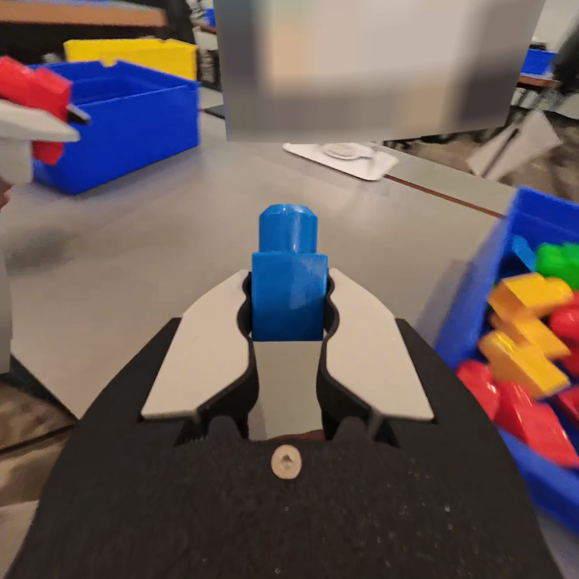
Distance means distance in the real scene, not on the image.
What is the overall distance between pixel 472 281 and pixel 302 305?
8.50 inches

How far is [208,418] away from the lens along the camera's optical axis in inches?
2.51

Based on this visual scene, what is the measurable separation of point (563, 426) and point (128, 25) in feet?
3.985

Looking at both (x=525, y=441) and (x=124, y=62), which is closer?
(x=525, y=441)

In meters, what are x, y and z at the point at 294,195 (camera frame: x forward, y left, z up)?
(0.429, -0.008, 0.163)

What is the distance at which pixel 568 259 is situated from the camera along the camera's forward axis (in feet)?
0.837

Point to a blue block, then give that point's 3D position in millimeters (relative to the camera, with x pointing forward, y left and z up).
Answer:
[288,295], at (103, 0, -3)

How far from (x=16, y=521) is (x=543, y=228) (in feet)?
1.743

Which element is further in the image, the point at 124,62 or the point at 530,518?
the point at 124,62

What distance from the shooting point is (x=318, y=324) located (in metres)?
0.107

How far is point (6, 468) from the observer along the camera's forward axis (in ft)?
0.585

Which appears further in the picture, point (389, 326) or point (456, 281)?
point (456, 281)

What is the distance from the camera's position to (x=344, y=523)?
0.041m

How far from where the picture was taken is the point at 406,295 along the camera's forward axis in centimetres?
29.9

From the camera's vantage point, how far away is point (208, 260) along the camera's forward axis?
0.999 ft

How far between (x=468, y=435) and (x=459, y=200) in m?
0.550

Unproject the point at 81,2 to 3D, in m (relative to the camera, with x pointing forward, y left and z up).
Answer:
(0.634, 0.531, 0.731)

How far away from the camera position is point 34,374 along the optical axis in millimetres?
200
